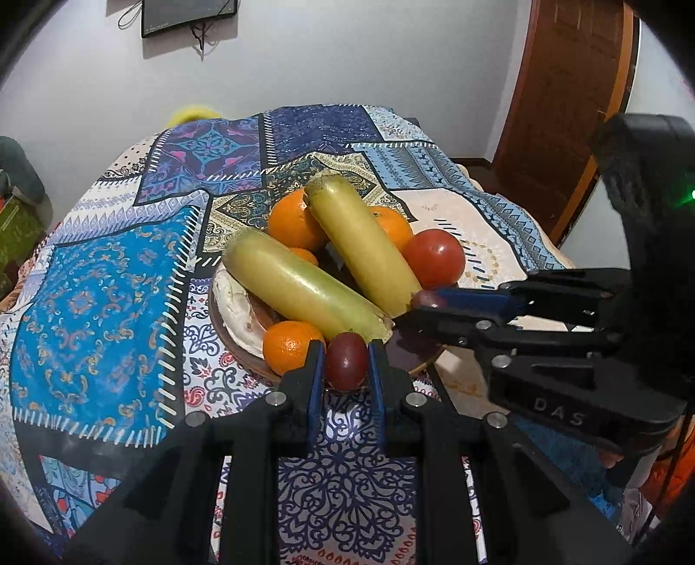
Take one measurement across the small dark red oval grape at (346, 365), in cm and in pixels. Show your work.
Physical size ≈ 2.7 cm
Endpoints: (346, 332), (346, 391)
Size in the image = 391 - 332 = 59 px
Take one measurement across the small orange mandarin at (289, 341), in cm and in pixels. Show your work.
Physical size ≈ 3.1 cm
Endpoints: (268, 365), (308, 322)
Size in the image = √((308 - 268)² + (365 - 322)²) = 59 px
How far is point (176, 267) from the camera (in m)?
0.203
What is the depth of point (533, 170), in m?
1.516
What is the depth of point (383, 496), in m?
0.115
